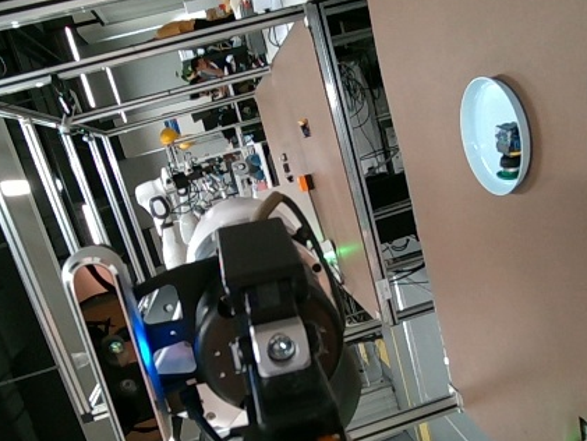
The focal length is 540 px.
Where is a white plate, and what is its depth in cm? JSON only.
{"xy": [491, 105], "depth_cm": 83.6}
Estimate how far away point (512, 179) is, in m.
0.836
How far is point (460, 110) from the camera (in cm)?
93.2
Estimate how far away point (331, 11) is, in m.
1.895
